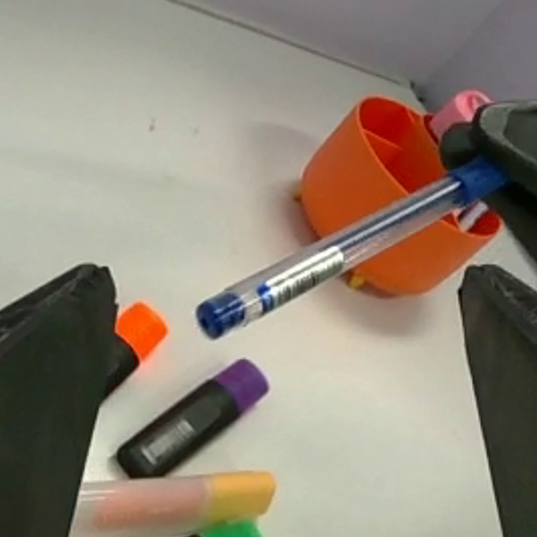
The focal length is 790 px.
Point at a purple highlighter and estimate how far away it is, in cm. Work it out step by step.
Pixel: (223, 398)
Edge pixels: (177, 401), (209, 443)
Size in the image = sqrt((209 - 177)**2 + (443 - 401)**2) = 53 px
Physical size ~ 2.7 cm
Distance = focal length * physical size / size in the image = 790 * 2.7 / 53 = 40.2 cm
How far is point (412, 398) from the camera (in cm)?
55.8
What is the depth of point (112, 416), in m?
0.390
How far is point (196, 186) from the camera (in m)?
0.571
